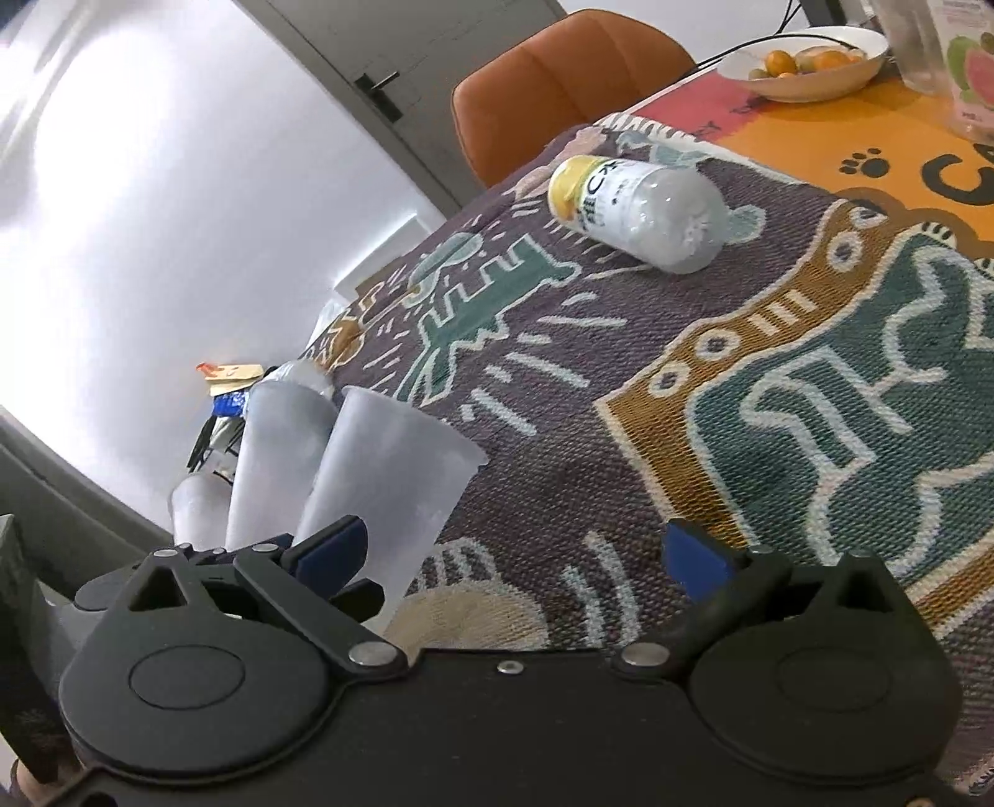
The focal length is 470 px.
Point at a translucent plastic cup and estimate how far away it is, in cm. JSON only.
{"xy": [398, 469], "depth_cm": 20.7}
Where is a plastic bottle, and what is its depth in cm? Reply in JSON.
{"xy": [668, 216], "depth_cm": 22.2}
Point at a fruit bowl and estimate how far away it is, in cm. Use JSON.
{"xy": [826, 85], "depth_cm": 25.4}
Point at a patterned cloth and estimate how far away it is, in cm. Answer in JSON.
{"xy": [799, 396], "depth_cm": 15.9}
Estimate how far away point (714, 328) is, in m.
0.21
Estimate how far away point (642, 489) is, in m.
0.19
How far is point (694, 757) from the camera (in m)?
0.04
